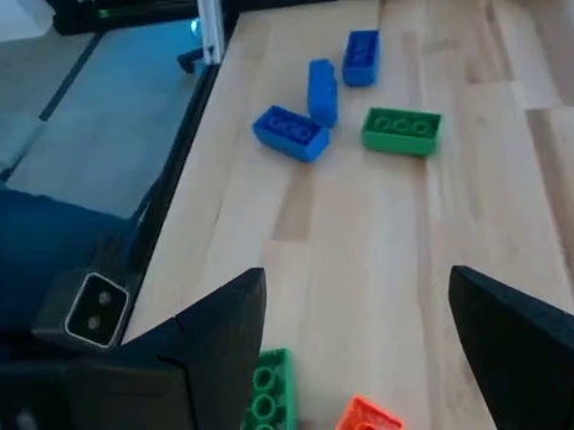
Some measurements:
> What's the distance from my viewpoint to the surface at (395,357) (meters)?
It's roughly 0.243 meters from the lens.
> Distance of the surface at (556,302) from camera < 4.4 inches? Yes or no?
No
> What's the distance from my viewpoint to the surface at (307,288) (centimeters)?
About 28.5 centimeters.
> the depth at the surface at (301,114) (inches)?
Somewhere near 15.5 inches.
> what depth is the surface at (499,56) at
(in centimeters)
I'd say 37.1 centimeters.
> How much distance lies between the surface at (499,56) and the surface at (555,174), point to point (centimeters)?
15.6 centimeters
